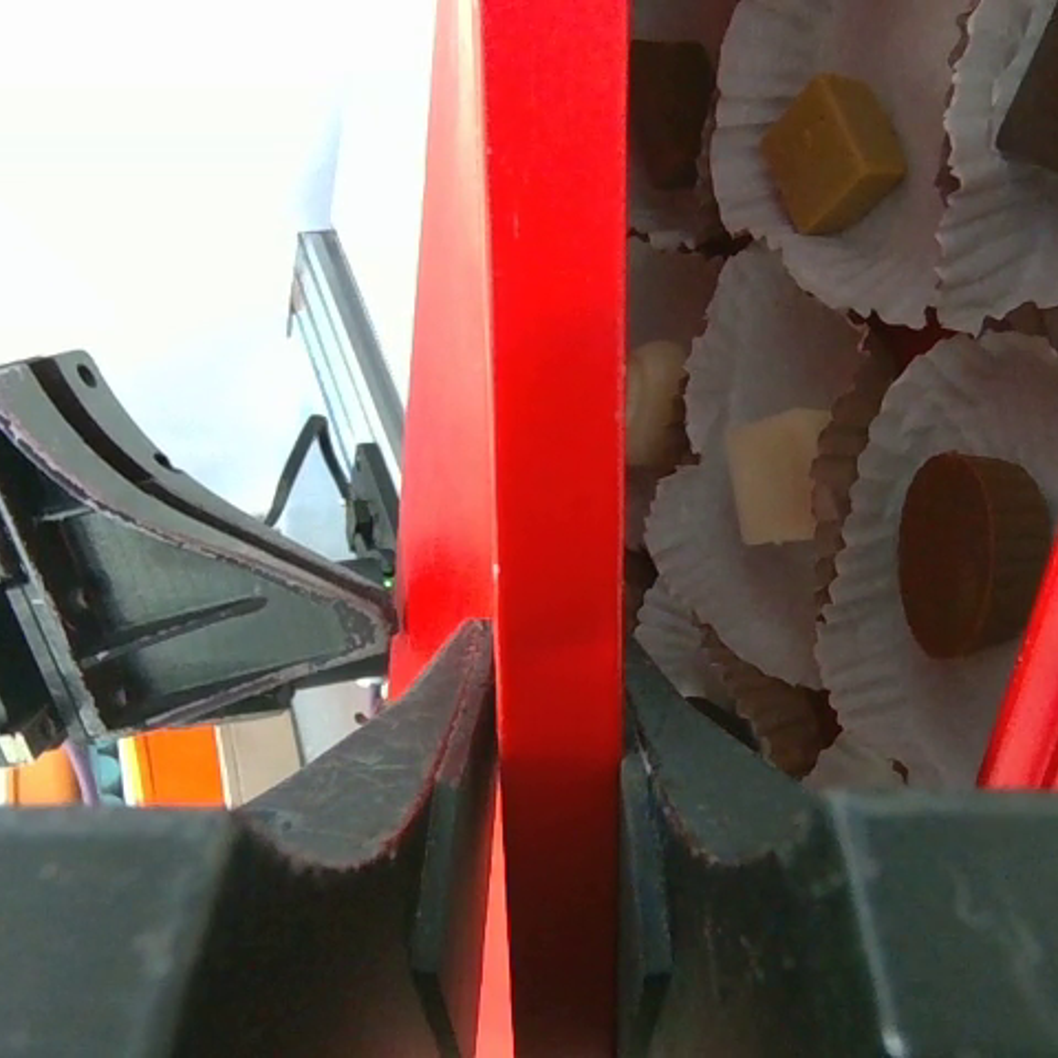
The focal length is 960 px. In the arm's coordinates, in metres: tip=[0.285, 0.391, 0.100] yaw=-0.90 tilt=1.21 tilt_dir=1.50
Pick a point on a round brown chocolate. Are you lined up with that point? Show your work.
Round brown chocolate: pixel (979, 523)
Where the gripper would land if it went straight down: (948, 581)
Error right in the picture: about 0.006 m
Error up in the picture: about 0.013 m
Picture right, in the arm's axes = (cos(yaw), sin(yaw)) = (cos(-0.90), sin(-0.90)) = (0.622, -0.783)
Picture up, in the arm's axes = (-sin(yaw), cos(yaw)) = (0.783, 0.622)
Move = error right * picture right + error up * picture up = 0.006 * (0.622, -0.783) + 0.013 * (0.783, 0.622) = (0.014, 0.003) m
New position = tip + move = (0.285, 0.391) + (0.014, 0.003) = (0.299, 0.394) m
Length of the move = sqrt(0.014^2 + 0.003^2) = 0.014 m
Lined up (within 0.02 m)? 0.014 < 0.02, so yes
